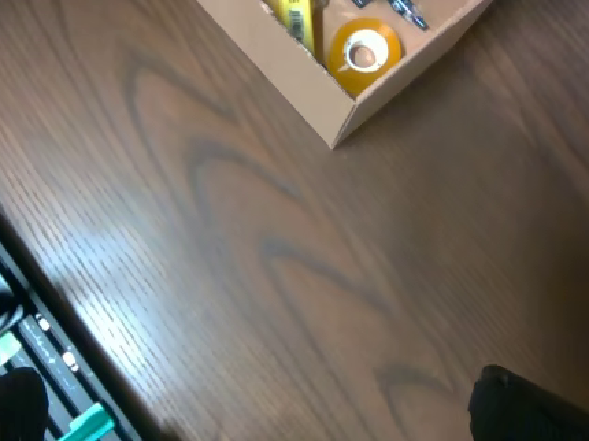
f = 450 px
1. In the wrist camera image, what side-to-side and up-down translation aligns the tool tip with the tape roll? Report lengths in millimeters. No need to be exact.
90 to the right and 64 up
2. What distance is the box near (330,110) from the robot's fingertips? Report lengths in millimeters. No need to be exact.
245
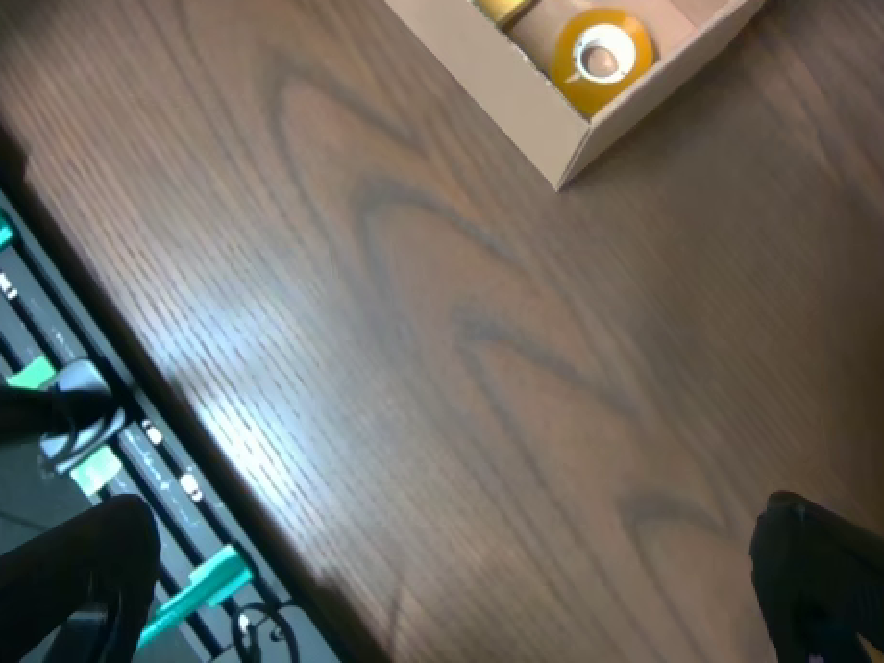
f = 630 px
3. In the wrist camera image, what side-to-side and up-down translation aligns the tool tip with the box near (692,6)? Report lengths in millimeters. No need to be exact.
145 to the right and 85 up
4. What distance is the tape roll from the robot's fingertips? Report lengths in millimeters. No need to be exact.
334
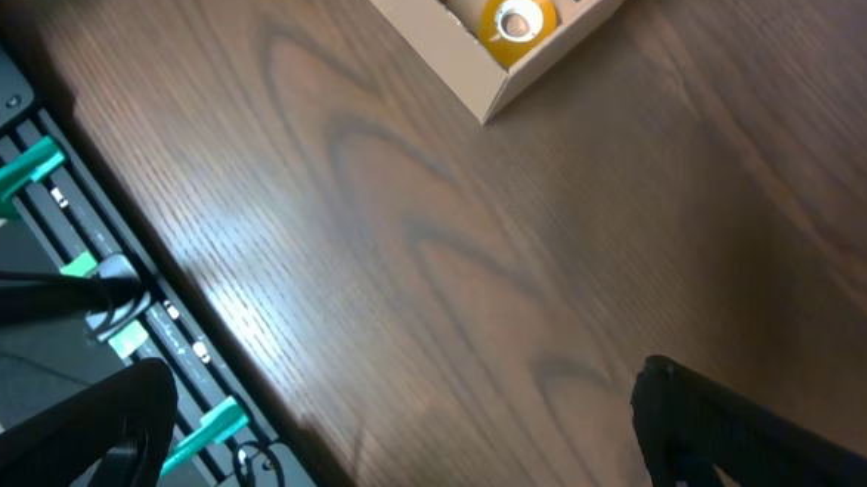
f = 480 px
5. In the wrist camera image, what side-to-side and up-down translation aligns the tool tip with the box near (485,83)? Report lengths in millimeters. No need to be exact.
52 to the right and 25 up
6. What distance is the tape roll from the robot's fingertips? Report lengths in millimeters. No need to be exact.
333
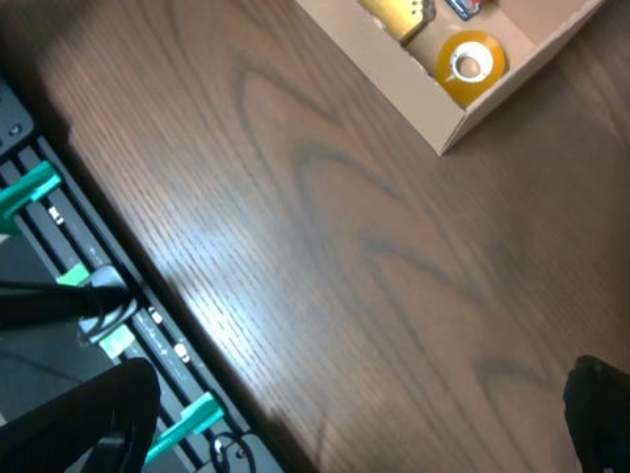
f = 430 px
7. In the wrist camera image, what side-to-side and up-down translation aligns the tool tip with the tape roll? Report lengths in millimeters. No need to be exact.
96 to the right and 53 up
8. What distance is the box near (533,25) from the robot's fingertips? Report lengths in millimeters. No need to be exact.
381
